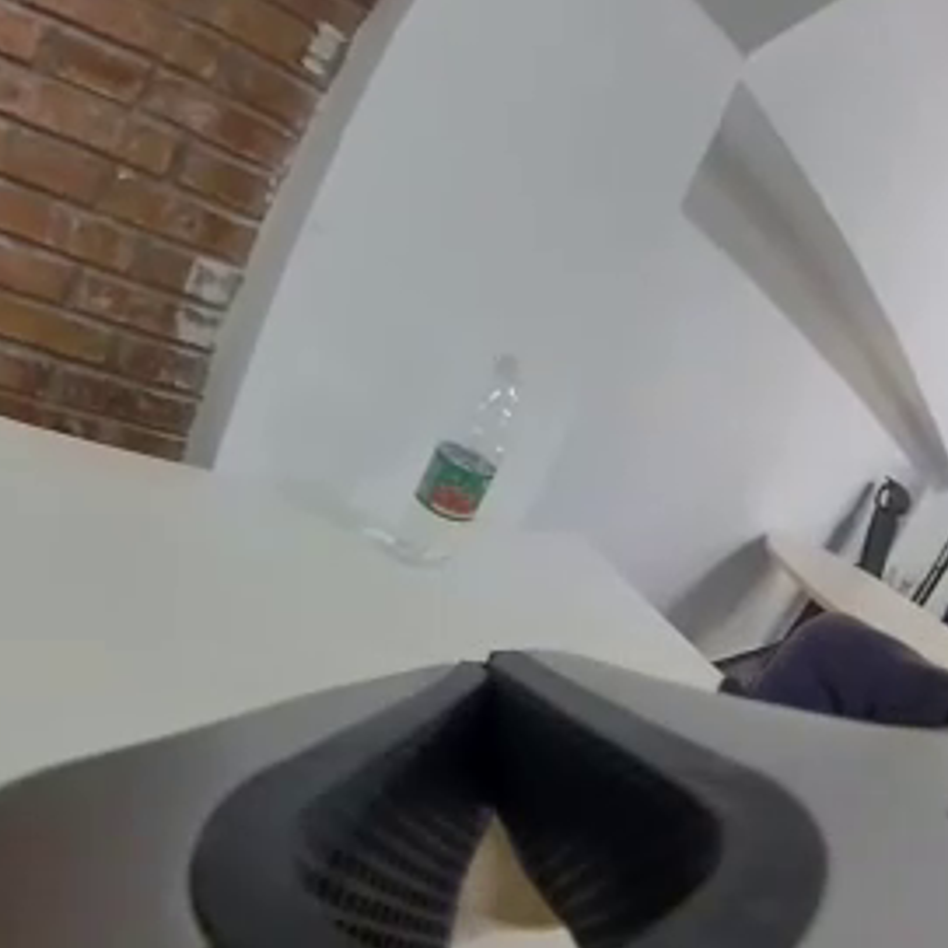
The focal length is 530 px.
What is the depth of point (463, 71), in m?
0.44
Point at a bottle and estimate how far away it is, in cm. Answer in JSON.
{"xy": [460, 474], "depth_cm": 48.4}
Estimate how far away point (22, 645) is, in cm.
22.4
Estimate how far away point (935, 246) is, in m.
1.28
